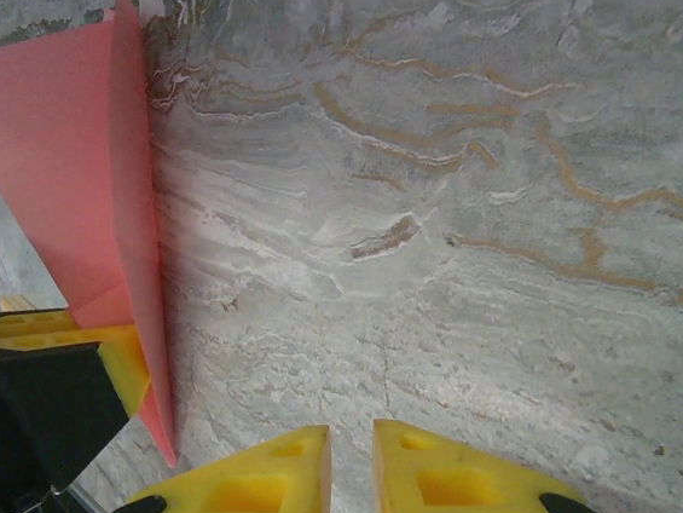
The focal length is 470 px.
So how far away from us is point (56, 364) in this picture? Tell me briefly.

About 17 centimetres from the camera.

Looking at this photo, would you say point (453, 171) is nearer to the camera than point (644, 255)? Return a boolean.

false

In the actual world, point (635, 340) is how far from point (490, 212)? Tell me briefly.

Somewhere around 4 centimetres.

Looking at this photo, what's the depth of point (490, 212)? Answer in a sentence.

It's about 11 centimetres away.

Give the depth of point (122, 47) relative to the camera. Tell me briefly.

19 centimetres from the camera.

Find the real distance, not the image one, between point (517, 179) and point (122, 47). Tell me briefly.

~17 centimetres

